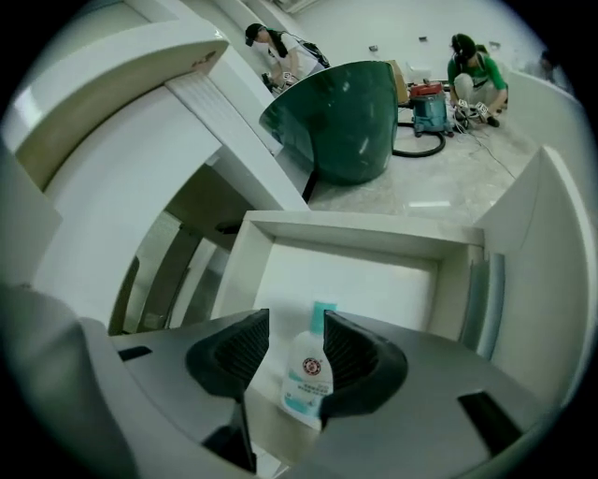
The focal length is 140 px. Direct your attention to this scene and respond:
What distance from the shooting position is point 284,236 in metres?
0.195

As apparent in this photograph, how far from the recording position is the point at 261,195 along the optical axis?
179 millimetres

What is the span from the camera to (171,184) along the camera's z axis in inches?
3.41

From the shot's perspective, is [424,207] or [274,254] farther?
[424,207]

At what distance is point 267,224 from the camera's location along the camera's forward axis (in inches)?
6.45

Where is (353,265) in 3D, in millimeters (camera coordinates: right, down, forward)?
(63, 25, 147)

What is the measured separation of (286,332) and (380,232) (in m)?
0.155

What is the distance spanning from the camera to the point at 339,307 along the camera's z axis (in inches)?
5.48

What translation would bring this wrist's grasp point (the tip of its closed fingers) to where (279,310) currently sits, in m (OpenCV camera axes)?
(-0.014, 0.036, 0.067)

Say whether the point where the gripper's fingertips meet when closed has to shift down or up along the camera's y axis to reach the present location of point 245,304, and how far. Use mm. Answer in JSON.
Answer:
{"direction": "down", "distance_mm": 36}

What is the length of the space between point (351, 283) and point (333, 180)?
0.867 m

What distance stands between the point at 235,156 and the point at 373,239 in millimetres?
159

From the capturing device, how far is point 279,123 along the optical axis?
1.671 feet

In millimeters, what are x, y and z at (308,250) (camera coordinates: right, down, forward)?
(16, 11, 181)

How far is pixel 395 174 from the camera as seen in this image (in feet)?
2.351

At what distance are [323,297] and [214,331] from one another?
0.119m

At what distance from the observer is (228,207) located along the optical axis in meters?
0.247

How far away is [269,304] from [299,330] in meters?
0.056

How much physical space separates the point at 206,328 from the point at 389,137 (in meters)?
0.942

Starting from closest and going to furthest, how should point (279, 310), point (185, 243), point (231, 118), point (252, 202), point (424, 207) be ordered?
point (231, 118), point (279, 310), point (252, 202), point (185, 243), point (424, 207)

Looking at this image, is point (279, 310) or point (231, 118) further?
point (279, 310)

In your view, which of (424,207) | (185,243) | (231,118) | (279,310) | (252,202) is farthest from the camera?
(424,207)

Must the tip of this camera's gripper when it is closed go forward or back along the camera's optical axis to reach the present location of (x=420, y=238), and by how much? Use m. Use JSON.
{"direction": "back", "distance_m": 0.025}

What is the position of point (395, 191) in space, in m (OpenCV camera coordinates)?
(0.575, -0.293, 0.692)

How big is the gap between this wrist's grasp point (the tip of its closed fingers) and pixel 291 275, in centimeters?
7.7

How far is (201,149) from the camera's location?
10.2cm

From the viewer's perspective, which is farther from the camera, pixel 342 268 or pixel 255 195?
pixel 255 195
